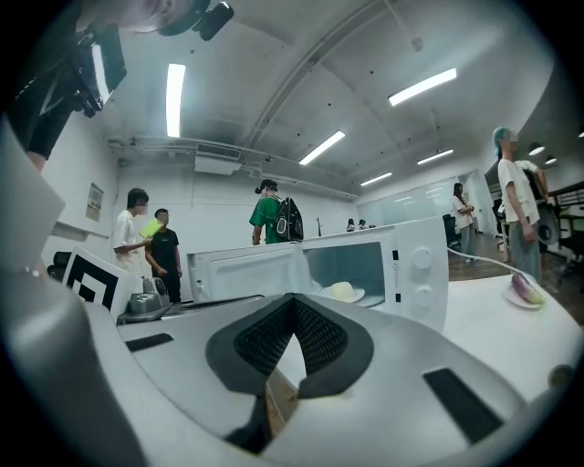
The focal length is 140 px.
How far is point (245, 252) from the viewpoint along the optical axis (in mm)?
329

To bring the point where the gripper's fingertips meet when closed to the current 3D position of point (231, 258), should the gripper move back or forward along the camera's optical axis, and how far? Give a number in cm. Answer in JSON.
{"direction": "forward", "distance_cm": 18.9}

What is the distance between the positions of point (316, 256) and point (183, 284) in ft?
9.791

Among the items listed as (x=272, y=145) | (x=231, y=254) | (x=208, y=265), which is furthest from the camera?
(x=272, y=145)

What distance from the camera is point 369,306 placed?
30.7 centimetres

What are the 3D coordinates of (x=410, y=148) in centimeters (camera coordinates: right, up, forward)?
(391.4, 269.7, 337.8)

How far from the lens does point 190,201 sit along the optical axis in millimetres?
2570

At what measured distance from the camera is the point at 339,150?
3.809 m

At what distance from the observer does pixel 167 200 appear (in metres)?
2.277

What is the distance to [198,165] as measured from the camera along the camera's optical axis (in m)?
2.452

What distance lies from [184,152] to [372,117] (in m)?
4.278

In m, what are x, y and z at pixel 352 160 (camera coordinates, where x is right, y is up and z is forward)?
(2.100, 2.397, 4.363)

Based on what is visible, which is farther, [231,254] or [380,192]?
[380,192]

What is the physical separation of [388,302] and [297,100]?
3207mm

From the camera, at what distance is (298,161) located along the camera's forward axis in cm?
326.4

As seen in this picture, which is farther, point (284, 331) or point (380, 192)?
point (380, 192)

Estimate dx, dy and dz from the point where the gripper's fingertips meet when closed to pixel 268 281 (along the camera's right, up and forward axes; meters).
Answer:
(-0.065, -0.102, 0.278)

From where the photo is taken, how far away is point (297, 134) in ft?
9.967

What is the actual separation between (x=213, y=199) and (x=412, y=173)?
6.555 metres

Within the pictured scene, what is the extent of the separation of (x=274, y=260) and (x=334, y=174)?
199.90 inches

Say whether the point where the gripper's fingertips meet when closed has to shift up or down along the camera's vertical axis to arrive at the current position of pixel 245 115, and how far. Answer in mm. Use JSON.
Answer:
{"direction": "up", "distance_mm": 2148}

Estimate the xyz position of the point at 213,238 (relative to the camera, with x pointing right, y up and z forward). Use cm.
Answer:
(-175.3, -21.8, 274.5)

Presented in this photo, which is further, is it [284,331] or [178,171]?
[178,171]

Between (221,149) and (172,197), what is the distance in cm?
148.1

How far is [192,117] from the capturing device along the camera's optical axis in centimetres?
174.0

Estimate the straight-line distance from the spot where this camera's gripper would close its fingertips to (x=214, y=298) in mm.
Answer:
234

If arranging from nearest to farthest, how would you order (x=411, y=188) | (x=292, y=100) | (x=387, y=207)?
(x=292, y=100) → (x=411, y=188) → (x=387, y=207)
